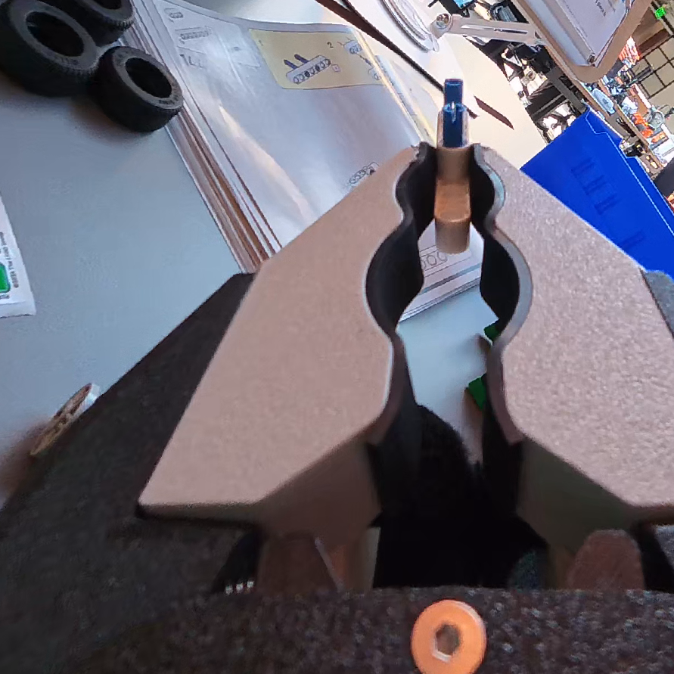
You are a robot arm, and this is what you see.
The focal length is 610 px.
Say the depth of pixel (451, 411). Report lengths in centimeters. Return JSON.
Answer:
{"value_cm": 29.1}
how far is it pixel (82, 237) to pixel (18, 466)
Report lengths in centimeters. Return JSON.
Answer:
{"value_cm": 6.7}
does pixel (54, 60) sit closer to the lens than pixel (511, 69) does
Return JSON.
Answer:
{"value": true}
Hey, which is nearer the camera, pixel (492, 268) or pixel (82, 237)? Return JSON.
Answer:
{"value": "pixel (492, 268)"}
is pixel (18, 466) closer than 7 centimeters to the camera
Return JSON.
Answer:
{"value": false}
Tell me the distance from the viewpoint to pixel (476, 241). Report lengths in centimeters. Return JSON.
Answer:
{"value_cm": 34.4}
